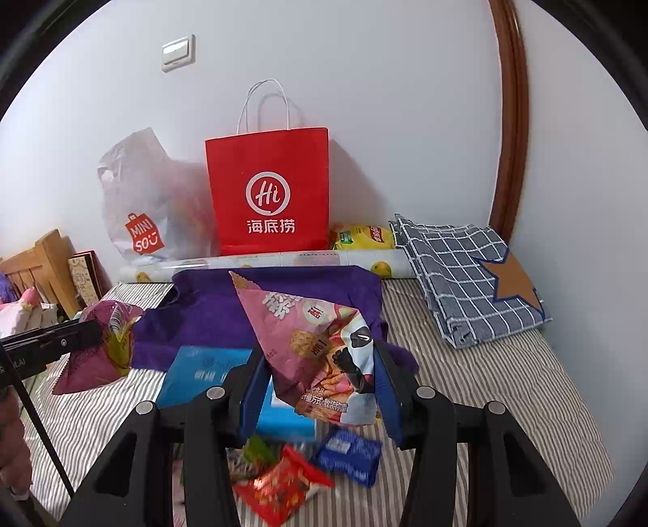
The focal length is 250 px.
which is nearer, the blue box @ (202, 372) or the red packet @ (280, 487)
The red packet.
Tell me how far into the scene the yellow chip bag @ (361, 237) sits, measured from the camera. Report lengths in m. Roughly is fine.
0.52 m.
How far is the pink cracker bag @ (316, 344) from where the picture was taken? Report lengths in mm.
101 mm.
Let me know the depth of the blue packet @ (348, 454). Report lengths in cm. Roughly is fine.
18 cm.
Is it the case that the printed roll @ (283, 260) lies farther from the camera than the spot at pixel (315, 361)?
Yes.
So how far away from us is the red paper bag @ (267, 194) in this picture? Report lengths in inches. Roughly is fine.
17 in.
